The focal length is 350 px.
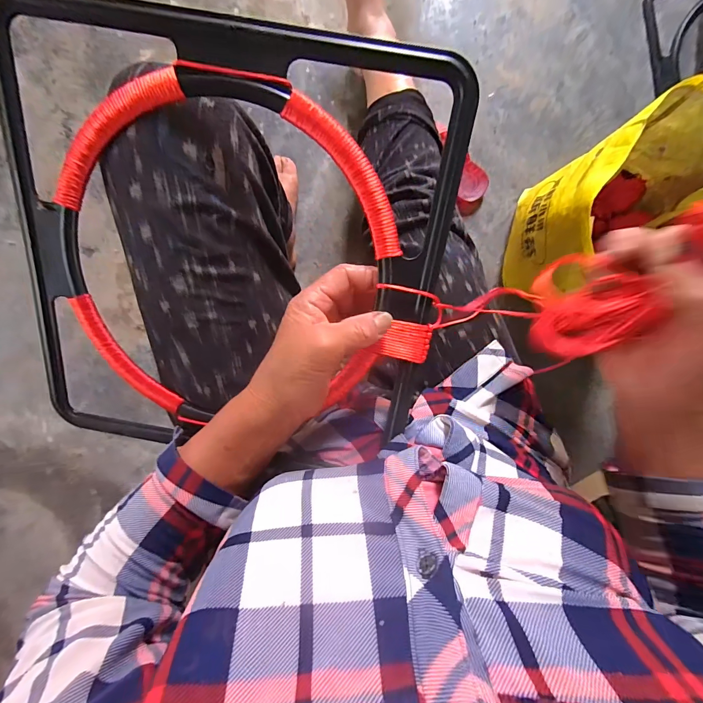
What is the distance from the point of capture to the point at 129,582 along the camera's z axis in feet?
0.815

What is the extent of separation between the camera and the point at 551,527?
22.6 centimetres

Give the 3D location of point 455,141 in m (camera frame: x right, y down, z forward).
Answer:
(0.070, -0.143, 0.245)

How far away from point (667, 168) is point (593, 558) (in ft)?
2.135

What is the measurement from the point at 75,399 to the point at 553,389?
102.0 centimetres

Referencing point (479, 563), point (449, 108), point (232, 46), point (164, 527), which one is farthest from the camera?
point (449, 108)

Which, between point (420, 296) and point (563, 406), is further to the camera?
point (563, 406)

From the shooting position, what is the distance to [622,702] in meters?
0.156

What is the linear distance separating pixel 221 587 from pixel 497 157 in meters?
0.811

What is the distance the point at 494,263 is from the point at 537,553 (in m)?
0.611

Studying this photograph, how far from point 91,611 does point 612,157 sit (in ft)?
2.349

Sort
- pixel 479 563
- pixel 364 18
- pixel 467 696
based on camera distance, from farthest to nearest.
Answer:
pixel 364 18 → pixel 479 563 → pixel 467 696

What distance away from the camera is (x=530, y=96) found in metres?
0.702

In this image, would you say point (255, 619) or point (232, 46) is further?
point (232, 46)

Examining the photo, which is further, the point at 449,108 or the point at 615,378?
the point at 449,108

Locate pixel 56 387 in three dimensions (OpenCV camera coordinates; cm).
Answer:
(-27.8, 3.4, 31.6)

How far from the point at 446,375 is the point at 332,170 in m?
0.535

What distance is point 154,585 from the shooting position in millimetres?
257

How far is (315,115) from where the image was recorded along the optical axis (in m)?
0.240

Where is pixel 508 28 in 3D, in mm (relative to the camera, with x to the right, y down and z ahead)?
(296, -613, 688)

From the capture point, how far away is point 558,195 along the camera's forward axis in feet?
1.791

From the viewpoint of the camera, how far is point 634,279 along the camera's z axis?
0.254m

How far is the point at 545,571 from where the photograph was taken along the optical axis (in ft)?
0.675
